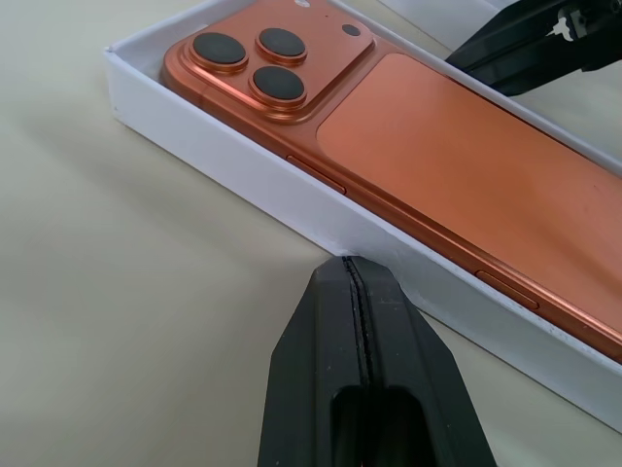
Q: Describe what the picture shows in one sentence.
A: An orange phone with three camera lenses lies face down in a shallow white box on a pale surface, with black gripper fingers on either side of the box's long edges.
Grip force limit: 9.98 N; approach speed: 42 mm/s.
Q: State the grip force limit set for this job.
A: 9.98 N
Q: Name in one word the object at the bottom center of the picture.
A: Gripper
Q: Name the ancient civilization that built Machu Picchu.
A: The Inca
Q: What's the distance from my viewpoint to the shallow white box at (232, 180)? (in mm) A rough figure will do. Leave out the unit.
A: 99
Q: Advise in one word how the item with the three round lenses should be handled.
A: Gently
